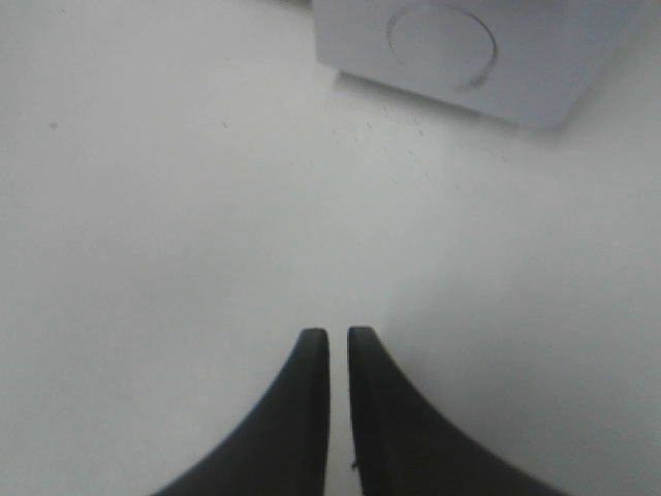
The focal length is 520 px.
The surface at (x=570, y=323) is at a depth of 17 centimetres.
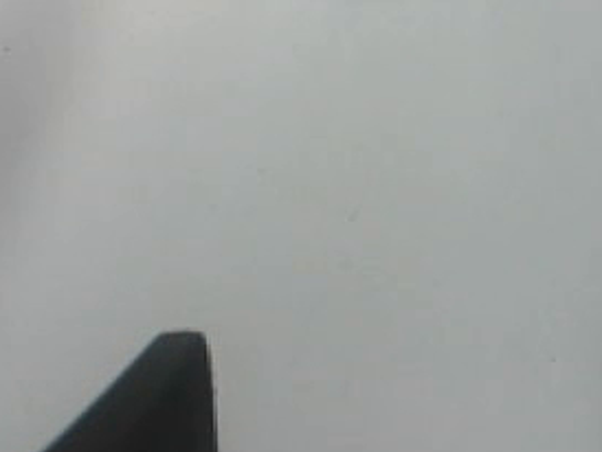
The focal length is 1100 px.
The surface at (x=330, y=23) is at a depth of 50 centimetres.
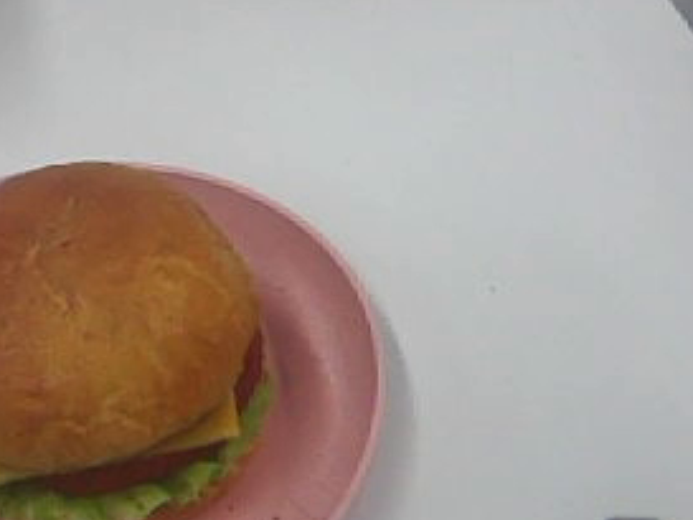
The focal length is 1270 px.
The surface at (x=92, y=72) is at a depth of 56 centimetres.
